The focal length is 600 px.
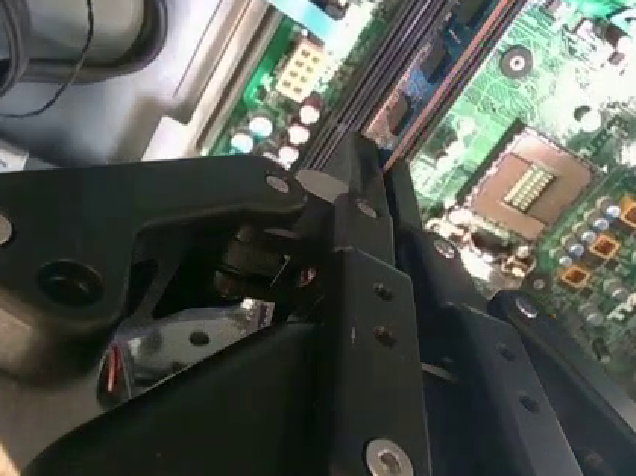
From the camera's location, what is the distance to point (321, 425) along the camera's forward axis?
0.068 m

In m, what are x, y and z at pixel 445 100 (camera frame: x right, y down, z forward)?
(0.046, -0.050, 0.211)

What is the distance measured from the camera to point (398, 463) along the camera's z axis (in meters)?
0.064

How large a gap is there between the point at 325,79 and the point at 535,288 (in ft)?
0.453

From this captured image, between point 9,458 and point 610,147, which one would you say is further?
point 610,147

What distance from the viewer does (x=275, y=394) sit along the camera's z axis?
76 millimetres

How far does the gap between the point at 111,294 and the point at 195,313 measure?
0.104 ft

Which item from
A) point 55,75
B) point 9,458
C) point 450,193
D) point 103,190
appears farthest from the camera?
point 450,193

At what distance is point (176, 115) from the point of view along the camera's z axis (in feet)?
0.773

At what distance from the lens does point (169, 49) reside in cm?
22.2

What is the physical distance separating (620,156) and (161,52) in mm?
183

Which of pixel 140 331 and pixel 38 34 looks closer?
pixel 140 331

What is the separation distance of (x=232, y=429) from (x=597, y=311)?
244 mm

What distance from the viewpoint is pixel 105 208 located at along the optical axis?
0.084 meters

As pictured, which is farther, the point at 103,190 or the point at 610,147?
the point at 610,147

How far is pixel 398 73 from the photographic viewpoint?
20.6 centimetres

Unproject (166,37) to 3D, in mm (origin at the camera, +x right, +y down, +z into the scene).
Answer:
(-56, -74, 218)

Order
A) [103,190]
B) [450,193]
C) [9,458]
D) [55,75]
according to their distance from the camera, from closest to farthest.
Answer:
[9,458] < [103,190] < [55,75] < [450,193]

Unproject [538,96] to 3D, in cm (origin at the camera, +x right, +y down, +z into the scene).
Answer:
(8.2, -5.3, 21.7)

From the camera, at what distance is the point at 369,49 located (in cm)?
20.2

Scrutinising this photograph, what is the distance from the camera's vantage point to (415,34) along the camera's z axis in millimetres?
198

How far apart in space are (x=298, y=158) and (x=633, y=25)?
12.4cm

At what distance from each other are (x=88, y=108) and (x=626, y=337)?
0.264m
